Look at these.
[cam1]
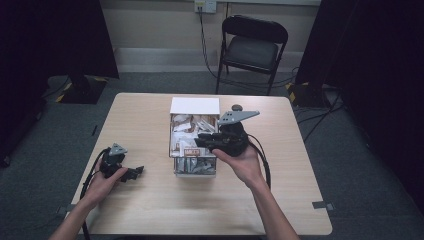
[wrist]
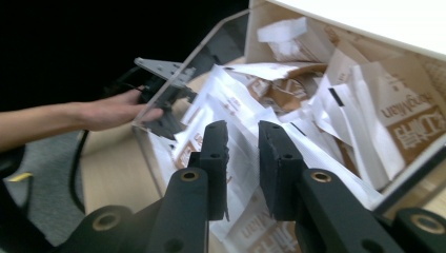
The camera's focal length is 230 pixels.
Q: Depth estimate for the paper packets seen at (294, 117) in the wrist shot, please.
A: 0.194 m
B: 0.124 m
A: B
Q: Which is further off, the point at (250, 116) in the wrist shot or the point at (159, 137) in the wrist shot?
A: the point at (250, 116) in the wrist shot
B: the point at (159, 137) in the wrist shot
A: B
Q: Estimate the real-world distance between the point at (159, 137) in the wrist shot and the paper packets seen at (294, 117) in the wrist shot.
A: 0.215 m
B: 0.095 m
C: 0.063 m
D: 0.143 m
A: B
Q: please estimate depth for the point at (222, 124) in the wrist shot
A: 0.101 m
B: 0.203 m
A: A
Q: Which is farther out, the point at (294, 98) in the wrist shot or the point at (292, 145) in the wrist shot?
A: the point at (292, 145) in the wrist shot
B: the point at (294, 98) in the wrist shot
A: B
